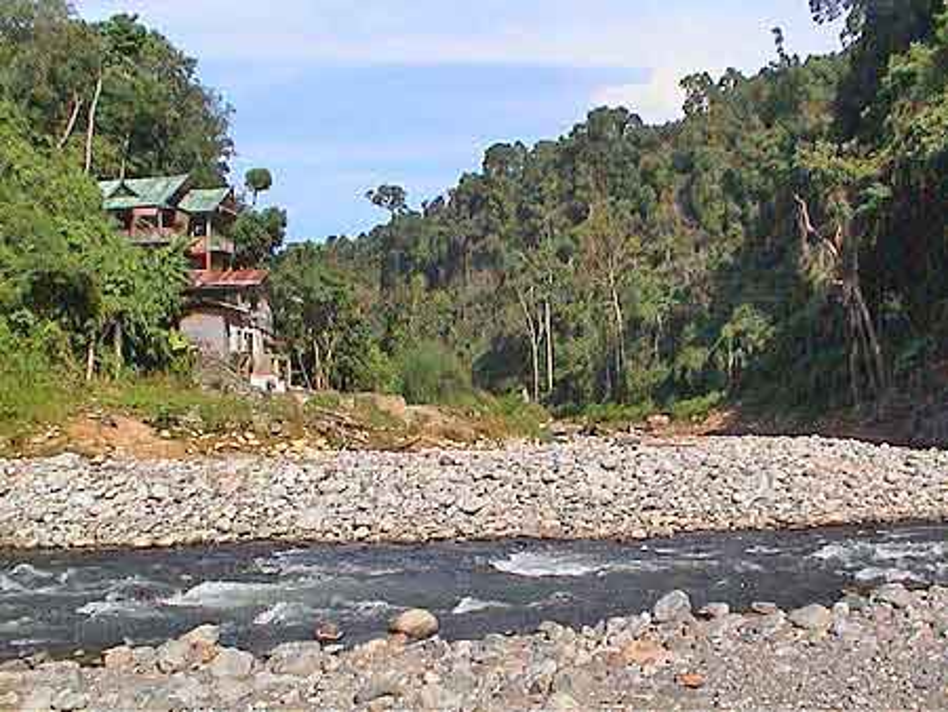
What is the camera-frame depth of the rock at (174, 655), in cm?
923.0
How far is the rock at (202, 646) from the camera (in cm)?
967.2
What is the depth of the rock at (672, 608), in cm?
1061.7
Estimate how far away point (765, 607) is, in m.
11.02
